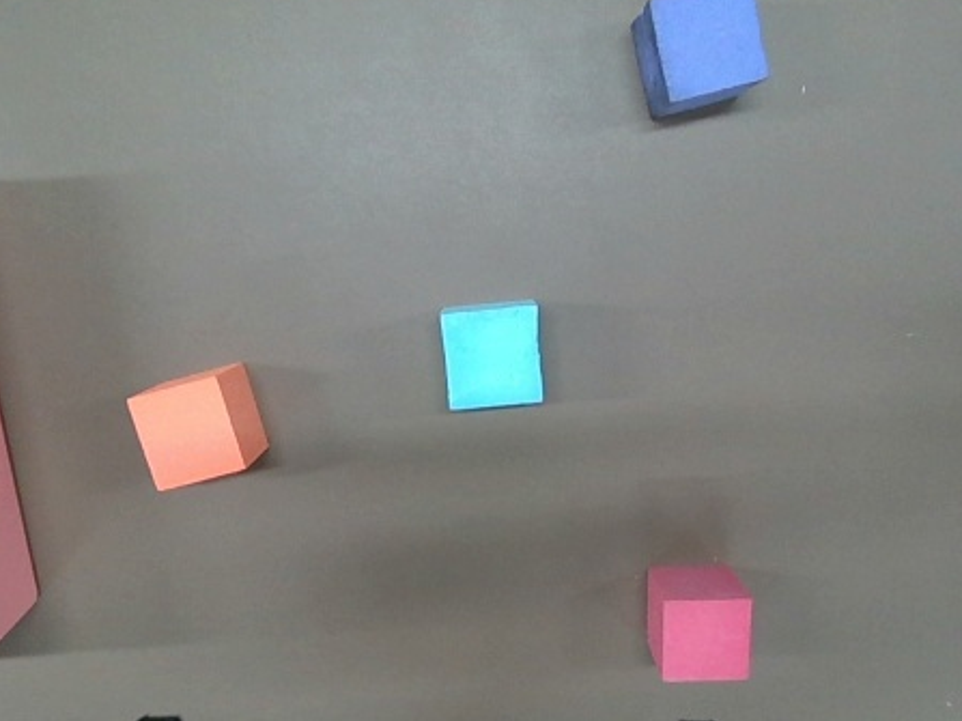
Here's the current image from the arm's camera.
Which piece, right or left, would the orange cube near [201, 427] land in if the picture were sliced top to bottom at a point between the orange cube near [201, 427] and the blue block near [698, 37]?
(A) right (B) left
B

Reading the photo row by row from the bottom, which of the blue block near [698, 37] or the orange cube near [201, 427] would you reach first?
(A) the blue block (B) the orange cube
B

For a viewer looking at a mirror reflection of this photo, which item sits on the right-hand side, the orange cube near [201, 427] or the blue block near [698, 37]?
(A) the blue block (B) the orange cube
B

